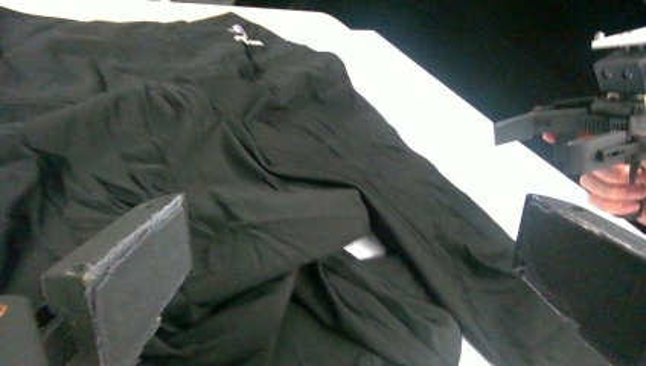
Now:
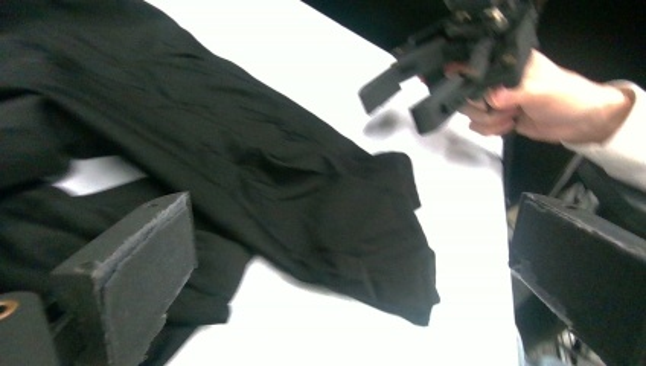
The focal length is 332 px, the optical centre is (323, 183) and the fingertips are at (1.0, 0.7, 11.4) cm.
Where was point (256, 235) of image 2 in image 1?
[470, 320]
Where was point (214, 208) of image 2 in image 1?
[443, 290]
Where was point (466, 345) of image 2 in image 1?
out of view
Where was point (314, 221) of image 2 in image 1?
[505, 317]
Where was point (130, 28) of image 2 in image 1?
[354, 118]
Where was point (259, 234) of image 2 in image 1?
[471, 319]
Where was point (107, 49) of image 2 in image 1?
[344, 137]
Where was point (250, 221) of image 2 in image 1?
[466, 308]
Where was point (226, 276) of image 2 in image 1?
[453, 349]
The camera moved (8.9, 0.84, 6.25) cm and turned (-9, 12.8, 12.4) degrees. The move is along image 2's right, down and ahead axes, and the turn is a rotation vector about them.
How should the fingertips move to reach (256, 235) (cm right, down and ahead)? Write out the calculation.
Same point in image 1: (470, 320)
Lens distortion: small
Without the rotation = (470, 320) rotated by (9, -12.8, -12.4) degrees = (401, 232)
Parallax in x = 401 - 256 = 145 px
Pixels from centre = 401 - 323 = 78 px
Depth = (focal length * move right - pixels from centre * move ahead) / parallax = (332 * 8.9 - 78 * 6.25) / 145 = (2954.8 - 487.5) / 145 = 2467.3 / 145 = 17.0 cm
Right of the camera = (x - centre x) * depth / focal length = (256 - 323) * 17.0 / 332 = -3.4 cm
Down from the camera = (y - centre y) * depth / focal length = (235 - 183) * 17.0 / 332 = 2.7 cm
Offset = (right, down, depth) - fingertips = (-3.4, 2.7, 17.0) - (1.0, 0.7, 11.4) = (-4.4, 2.0, 5.6) cm
Between the fingers? no
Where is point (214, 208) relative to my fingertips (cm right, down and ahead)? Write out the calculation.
Same point in image 1: (443, 290)
Lens distortion: small
Without the rotation = (443, 290) rotated by (9, -12.8, -12.4) degrees = (375, 213)
Parallax in x = 375 - 214 = 161 px
Pixels from centre = 375 - 323 = 52 px
Depth = (focal length * move right - pixels from centre * move ahead) / parallax = (332 * 8.9 - 52 * 6.25) / 161 = (2954.8 - 325) / 161 = 2629.8 / 161 = 16.3 cm
Right of the camera = (x - centre x) * depth / focal length = (214 - 323) * 16.3 / 332 = -5.4 cm
Down from the camera = (y - centre y) * depth / focal length = (208 - 183) * 16.3 / 332 = 1.2 cm
Offset = (right, down, depth) - fingertips = (-5.4, 1.2, 16.3) - (1.0, 0.7, 11.4) = (-6.4, 0.5, 4.9) cm
Between the fingers? no
